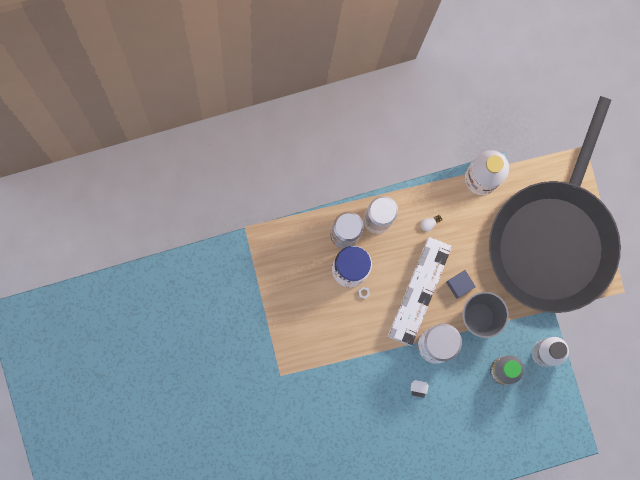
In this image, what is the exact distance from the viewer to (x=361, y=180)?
12.351 feet

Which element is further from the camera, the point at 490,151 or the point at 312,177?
the point at 312,177

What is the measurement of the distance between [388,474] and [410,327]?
26.8 cm

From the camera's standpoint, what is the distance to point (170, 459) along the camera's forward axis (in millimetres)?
2934

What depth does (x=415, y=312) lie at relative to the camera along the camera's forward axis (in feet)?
9.650

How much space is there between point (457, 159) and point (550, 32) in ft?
1.223

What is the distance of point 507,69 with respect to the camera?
380.5cm

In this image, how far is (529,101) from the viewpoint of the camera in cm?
379.9

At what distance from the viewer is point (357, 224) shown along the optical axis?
112.47 inches

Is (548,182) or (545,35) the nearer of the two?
(548,182)

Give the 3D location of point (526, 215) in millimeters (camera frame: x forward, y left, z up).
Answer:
(3001, -378, 45)

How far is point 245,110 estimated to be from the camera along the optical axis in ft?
12.375

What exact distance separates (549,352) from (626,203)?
1015mm

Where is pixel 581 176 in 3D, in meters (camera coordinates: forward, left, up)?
(2.970, -0.474, 0.115)

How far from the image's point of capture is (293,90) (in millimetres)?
3739

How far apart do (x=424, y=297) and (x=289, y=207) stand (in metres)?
0.865
